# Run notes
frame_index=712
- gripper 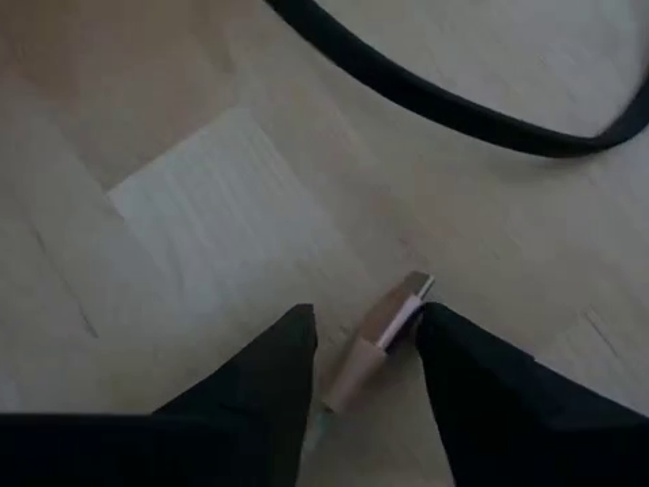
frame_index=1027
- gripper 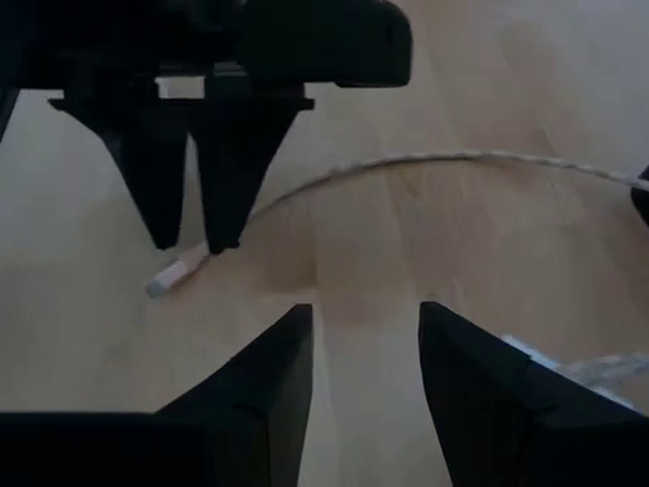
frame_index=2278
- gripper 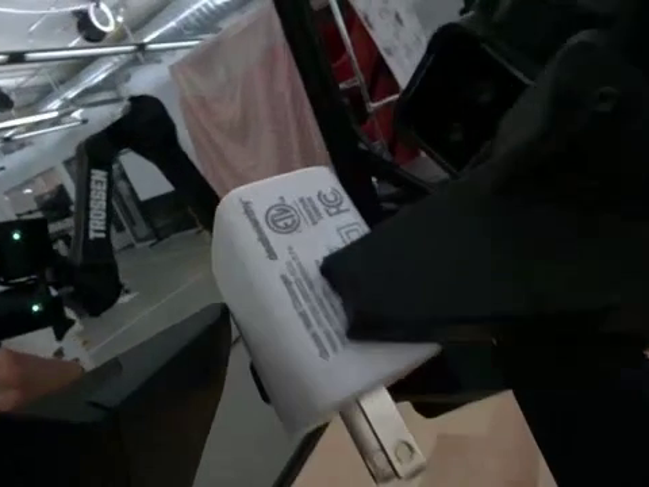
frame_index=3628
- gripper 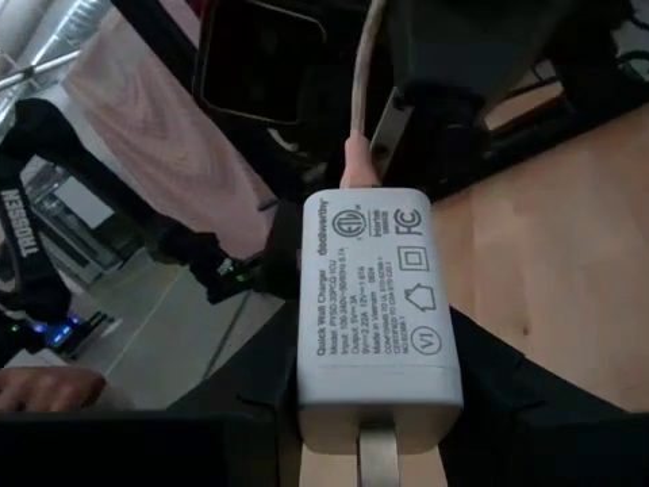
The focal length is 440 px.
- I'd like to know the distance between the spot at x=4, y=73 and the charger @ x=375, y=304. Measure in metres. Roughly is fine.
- 5.61 m
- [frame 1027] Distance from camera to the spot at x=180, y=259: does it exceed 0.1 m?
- yes
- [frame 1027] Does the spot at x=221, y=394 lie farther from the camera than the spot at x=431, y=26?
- no
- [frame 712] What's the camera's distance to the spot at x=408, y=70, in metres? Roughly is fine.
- 0.11 m
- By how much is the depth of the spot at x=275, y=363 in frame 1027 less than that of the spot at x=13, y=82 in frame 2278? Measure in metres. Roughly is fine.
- 4.96 m
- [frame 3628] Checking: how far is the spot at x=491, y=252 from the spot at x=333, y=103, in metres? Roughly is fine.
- 0.29 m
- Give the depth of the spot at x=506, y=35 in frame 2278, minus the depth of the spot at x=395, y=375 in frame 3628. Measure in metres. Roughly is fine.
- 0.07 m
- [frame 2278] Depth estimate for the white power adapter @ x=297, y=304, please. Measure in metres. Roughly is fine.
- 0.10 m
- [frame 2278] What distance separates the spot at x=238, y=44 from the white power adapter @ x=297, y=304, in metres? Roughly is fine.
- 2.62 m
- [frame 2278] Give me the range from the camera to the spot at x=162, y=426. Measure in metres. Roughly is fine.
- 0.07 m
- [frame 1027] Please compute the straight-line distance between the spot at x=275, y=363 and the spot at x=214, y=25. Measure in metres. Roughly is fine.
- 0.12 m
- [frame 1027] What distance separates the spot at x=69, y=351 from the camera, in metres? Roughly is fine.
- 0.20 m
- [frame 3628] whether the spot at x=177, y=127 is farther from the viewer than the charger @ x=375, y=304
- yes
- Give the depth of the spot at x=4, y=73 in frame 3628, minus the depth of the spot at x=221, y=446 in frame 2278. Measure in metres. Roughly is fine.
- 2.43 m
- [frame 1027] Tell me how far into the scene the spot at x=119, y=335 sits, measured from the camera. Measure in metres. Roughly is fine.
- 0.20 m
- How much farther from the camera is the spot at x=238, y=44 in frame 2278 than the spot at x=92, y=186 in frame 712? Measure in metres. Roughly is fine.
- 2.32 m
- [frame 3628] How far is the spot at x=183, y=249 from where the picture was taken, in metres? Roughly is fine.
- 0.71 m
